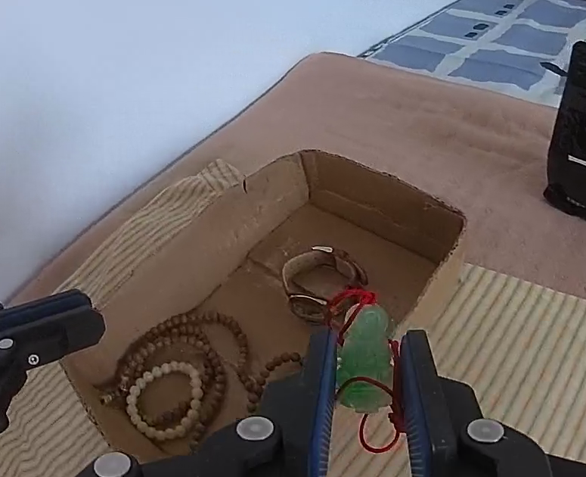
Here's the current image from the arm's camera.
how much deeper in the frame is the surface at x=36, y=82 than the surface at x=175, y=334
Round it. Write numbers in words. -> five centimetres
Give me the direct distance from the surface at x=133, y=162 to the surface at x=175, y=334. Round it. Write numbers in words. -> twenty-five centimetres
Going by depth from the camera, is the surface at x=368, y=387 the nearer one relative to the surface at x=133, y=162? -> yes
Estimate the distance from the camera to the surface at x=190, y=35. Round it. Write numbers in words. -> fifty centimetres
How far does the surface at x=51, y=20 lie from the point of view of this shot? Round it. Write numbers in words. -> thirty-seven centimetres
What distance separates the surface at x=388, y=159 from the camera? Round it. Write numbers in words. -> forty-seven centimetres
